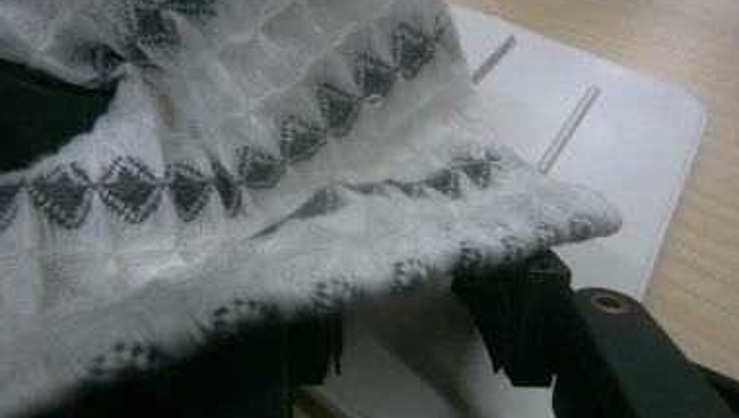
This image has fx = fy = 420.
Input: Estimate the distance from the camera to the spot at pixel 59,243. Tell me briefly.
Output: About 73 mm from the camera.
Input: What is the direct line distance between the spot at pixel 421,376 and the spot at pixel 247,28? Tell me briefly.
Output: I get 90 mm.
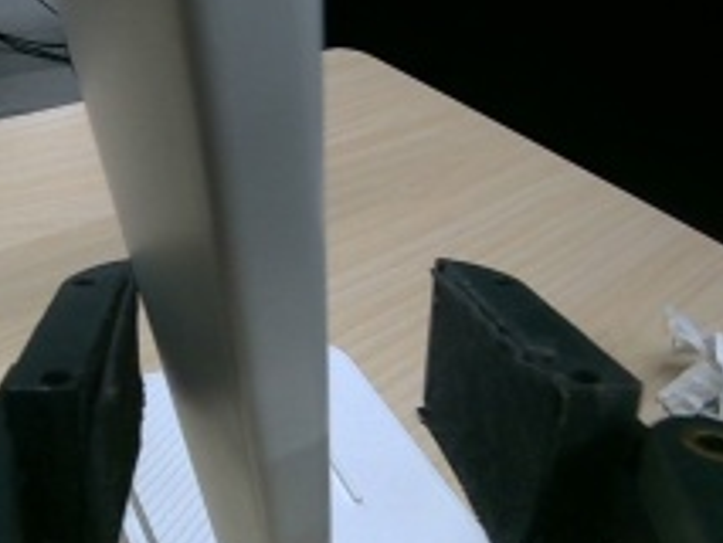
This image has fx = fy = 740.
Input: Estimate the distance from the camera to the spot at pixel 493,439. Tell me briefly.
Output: About 92 mm from the camera.
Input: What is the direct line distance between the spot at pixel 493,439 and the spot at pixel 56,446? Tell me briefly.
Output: I get 51 mm.
